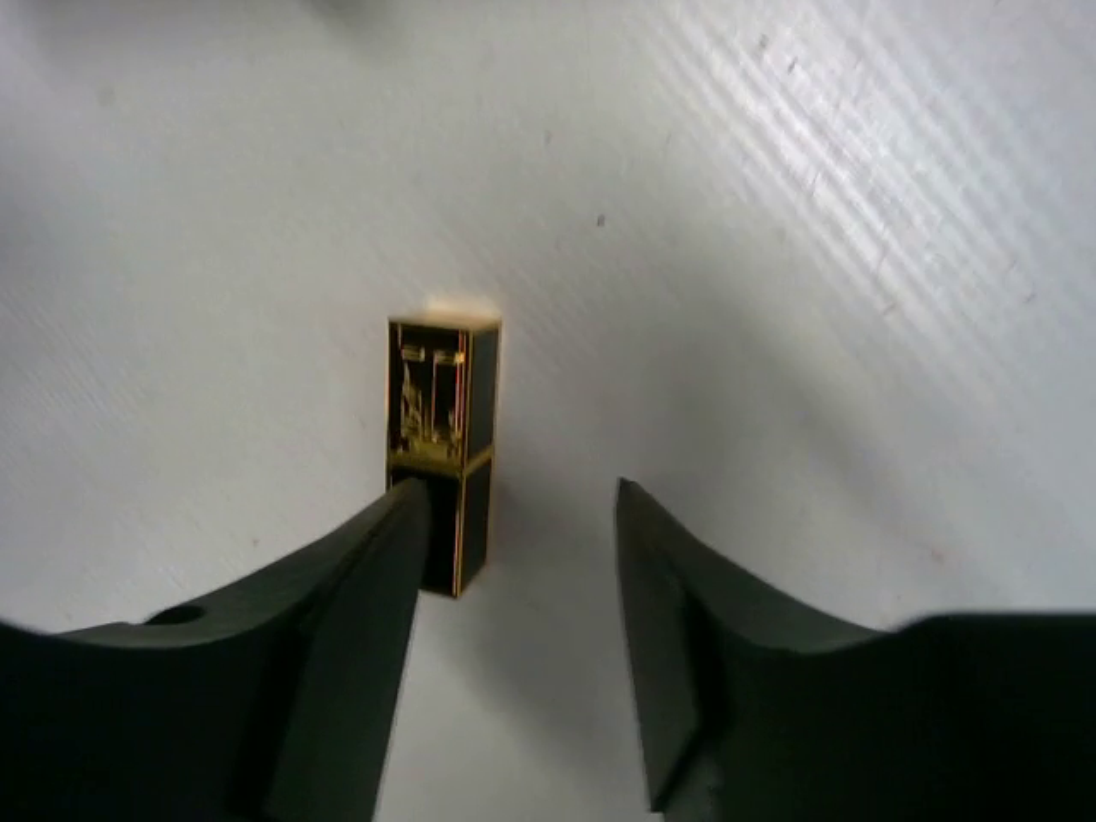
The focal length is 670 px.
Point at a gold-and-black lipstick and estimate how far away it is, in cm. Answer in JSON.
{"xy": [442, 449], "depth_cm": 17.0}
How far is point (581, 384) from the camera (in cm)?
17.8
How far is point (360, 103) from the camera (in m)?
0.176
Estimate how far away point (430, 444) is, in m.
0.170
